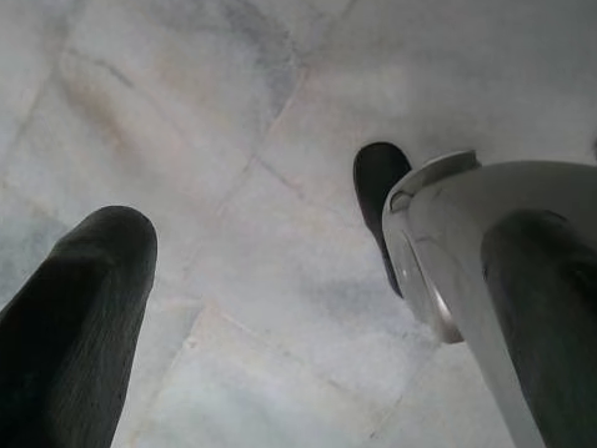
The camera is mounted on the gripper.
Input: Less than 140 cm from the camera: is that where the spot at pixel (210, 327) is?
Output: Yes.
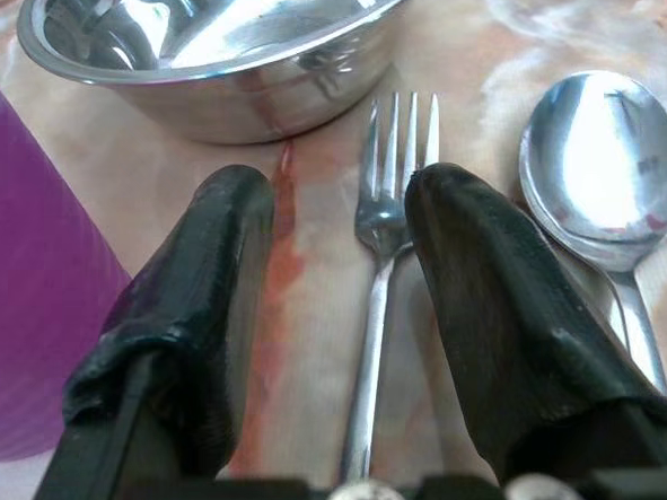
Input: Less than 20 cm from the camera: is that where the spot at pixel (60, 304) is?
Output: Yes.
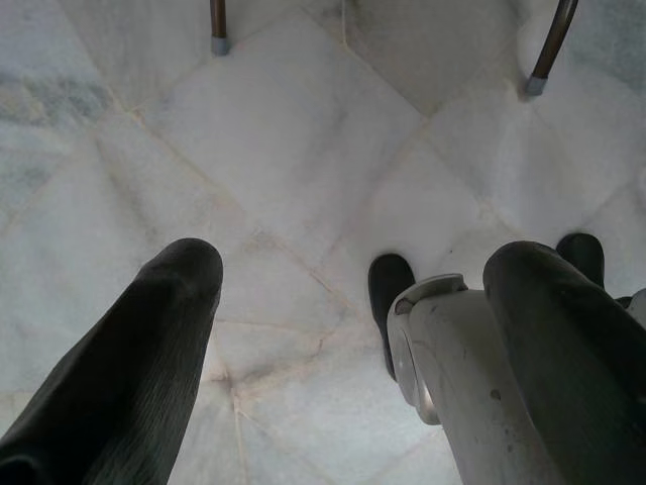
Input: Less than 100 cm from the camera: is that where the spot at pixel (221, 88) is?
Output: Yes.
